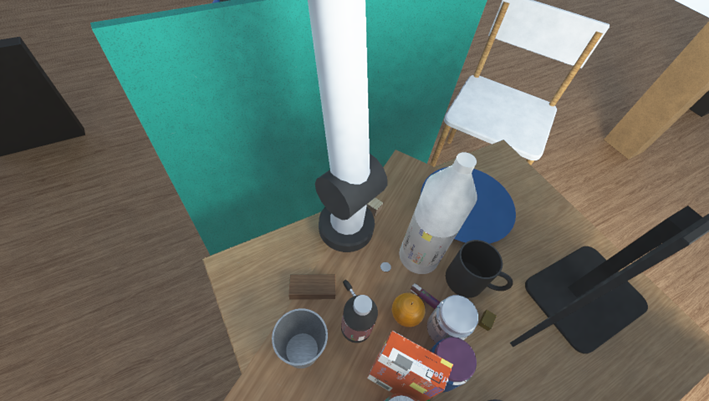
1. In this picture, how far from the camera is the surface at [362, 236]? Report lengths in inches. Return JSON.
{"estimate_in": 30.1}
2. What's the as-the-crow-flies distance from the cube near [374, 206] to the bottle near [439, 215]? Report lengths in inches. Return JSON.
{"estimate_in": 9.9}
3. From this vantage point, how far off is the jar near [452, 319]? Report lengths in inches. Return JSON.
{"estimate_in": 24.2}
